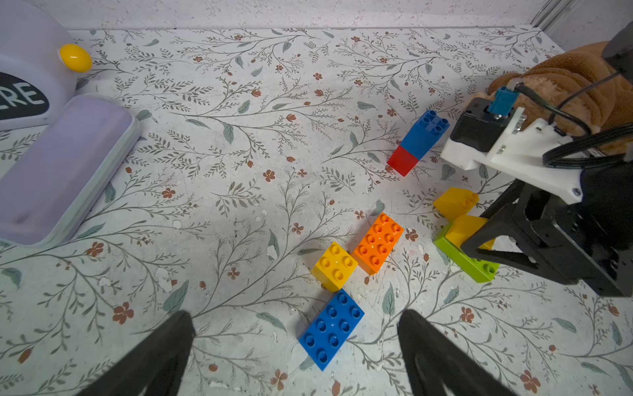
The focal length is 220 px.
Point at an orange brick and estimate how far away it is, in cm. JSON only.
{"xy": [374, 248], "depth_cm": 24.6}
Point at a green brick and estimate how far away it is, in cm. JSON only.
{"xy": [480, 270], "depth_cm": 24.3}
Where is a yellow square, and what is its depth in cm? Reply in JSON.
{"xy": [335, 267], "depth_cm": 21.5}
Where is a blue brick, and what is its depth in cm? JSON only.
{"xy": [330, 329], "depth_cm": 21.0}
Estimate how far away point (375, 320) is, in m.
0.232
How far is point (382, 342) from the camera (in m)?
0.225
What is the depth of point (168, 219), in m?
0.261
